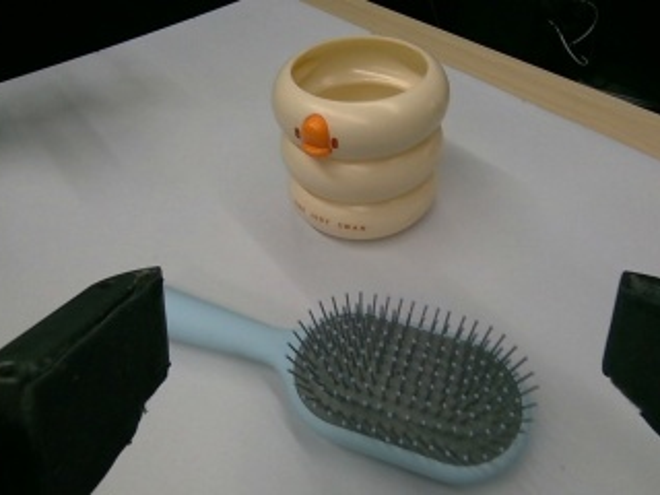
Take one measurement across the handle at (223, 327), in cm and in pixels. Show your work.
Real span ≈ 2.2 cm
Opposite edges: (215, 349), (230, 310)
Span in the image = sqrt((230 - 215)^2 + (349 - 310)^2) = 42 px
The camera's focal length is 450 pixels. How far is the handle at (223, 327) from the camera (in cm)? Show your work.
Depth = focal length * real span / span in the image = 450 * 2.2 / 42 = 23.6 cm
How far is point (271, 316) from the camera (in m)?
0.266
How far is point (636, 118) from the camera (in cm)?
40.5
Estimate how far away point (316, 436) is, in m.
0.220
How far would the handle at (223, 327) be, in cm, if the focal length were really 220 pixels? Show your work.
Depth = focal length * real span / span in the image = 220 * 2.2 / 42 = 11.5 cm
